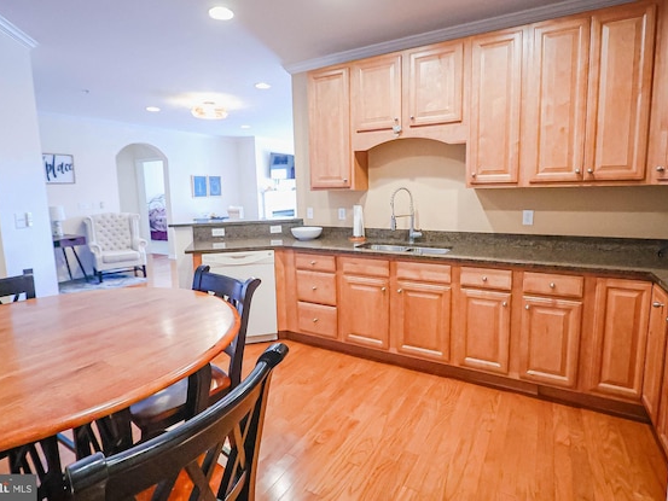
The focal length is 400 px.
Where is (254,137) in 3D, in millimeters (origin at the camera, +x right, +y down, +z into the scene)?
(-1779, -2542, 8913)

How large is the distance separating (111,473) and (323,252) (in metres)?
2.72

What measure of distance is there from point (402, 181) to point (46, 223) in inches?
119

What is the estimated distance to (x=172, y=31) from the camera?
2.95 m

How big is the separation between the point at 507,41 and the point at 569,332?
1.87 metres

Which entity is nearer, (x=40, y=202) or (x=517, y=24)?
(x=517, y=24)

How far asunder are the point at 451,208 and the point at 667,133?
1415mm

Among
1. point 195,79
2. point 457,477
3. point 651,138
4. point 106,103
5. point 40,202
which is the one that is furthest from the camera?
point 106,103

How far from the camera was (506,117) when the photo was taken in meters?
2.60

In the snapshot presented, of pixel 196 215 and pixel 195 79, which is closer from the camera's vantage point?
pixel 195 79

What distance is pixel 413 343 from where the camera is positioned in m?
2.91

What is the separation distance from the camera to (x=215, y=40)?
3.13m

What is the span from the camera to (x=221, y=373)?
5.92 ft

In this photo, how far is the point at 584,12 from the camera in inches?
91.4

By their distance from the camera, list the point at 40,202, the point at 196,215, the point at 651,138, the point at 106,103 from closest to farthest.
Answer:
the point at 651,138, the point at 40,202, the point at 106,103, the point at 196,215

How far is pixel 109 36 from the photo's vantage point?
3.02m

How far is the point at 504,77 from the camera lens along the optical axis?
258cm

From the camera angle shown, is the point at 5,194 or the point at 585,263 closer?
the point at 585,263

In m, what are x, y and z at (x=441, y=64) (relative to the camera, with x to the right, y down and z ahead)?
(0.76, -1.31, 2.78)

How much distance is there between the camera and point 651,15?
2154 mm

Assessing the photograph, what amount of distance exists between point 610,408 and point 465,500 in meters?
1.23

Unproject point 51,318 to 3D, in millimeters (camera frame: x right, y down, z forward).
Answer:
(-1140, 273, 1624)

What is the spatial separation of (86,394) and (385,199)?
2856 millimetres
